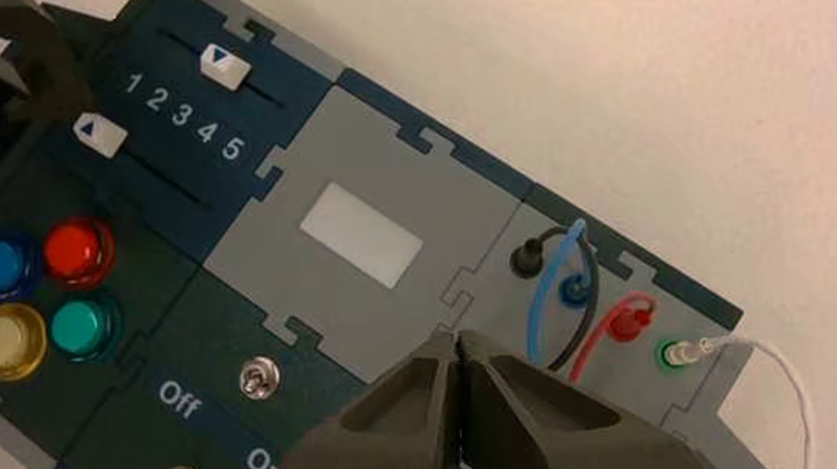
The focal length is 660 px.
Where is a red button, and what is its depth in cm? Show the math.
Position in the image: (81, 244)
Edges: (44, 253), (113, 253)
Size in pixels = 113 − 44 = 69 px
Real size ≈ 2.8 cm
Distance = focal length × real size ÷ size in pixels = 660 × 2.8 ÷ 69 = 26.8 cm
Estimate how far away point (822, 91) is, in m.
0.369
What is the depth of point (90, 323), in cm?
27.1
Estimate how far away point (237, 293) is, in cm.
27.8
